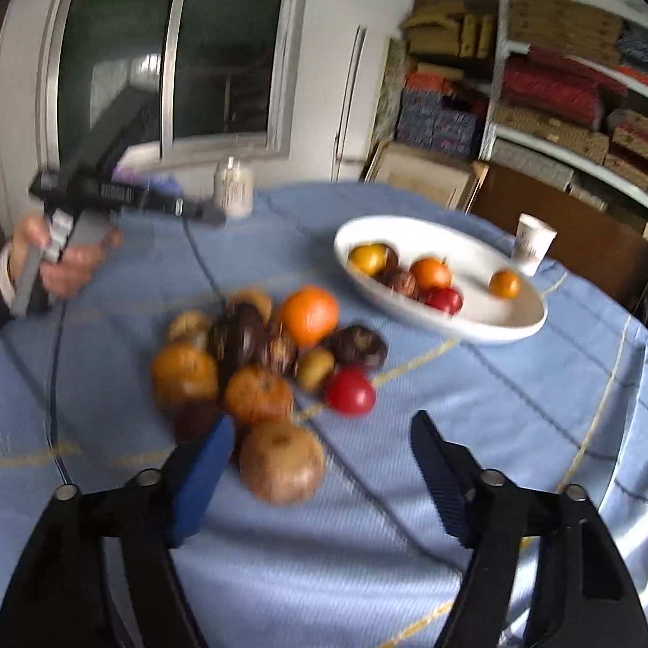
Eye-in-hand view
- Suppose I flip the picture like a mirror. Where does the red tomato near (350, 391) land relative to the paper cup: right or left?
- Right.
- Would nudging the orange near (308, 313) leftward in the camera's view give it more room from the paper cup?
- Yes.
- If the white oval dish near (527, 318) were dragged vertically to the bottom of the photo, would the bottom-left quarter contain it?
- No.
